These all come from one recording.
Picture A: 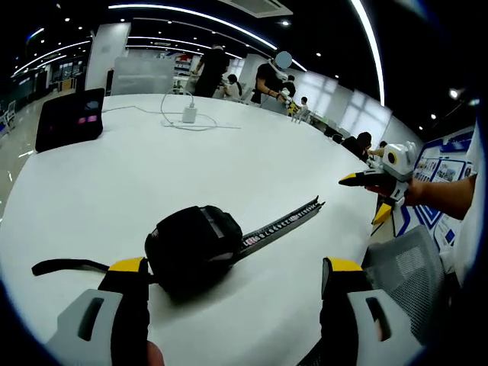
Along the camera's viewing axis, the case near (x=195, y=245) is 9.8 centimetres out.
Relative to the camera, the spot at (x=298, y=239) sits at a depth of 24.2 centimetres.
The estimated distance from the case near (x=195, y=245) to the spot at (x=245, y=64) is 718.3 centimetres.
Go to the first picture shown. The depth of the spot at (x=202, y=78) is 234.2 centimetres.
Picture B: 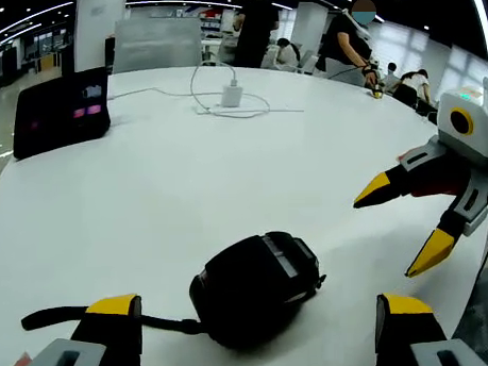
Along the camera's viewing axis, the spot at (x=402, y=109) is 119.9 centimetres out.
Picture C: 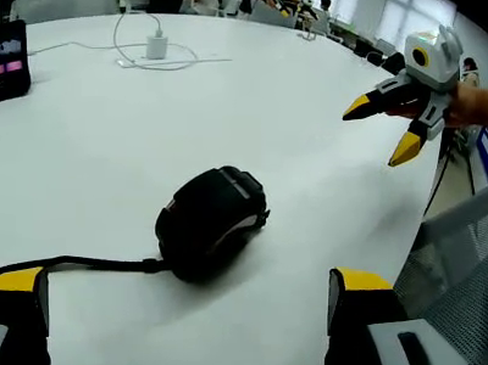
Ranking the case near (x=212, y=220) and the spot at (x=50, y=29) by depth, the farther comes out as the spot at (x=50, y=29).
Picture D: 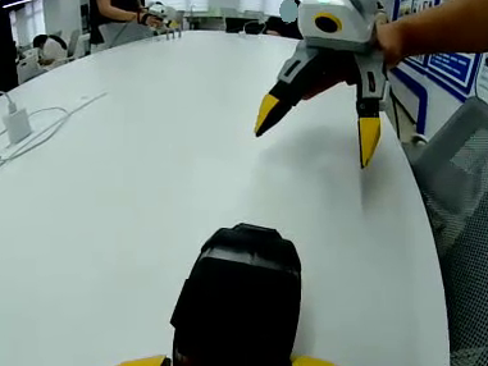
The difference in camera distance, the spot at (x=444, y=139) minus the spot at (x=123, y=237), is 10.6 centimetres.
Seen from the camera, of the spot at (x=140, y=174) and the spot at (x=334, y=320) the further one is the spot at (x=140, y=174).
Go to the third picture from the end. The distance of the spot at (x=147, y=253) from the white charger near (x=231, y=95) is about 41.3 centimetres.
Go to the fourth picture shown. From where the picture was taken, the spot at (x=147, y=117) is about 40.0 centimetres away.
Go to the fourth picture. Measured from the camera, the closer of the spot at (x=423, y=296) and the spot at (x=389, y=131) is the spot at (x=423, y=296).
